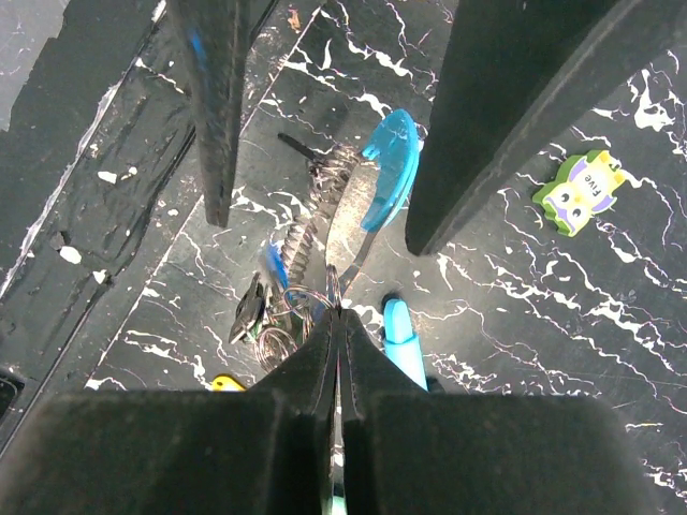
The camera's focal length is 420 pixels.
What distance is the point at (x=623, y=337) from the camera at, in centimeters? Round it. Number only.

43

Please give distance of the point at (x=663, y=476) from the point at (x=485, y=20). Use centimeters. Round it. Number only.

61

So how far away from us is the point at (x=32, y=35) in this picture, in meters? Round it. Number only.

0.31

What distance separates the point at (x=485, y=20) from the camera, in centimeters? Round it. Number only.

10

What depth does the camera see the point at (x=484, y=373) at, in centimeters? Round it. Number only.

43

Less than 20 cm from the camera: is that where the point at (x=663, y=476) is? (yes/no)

no

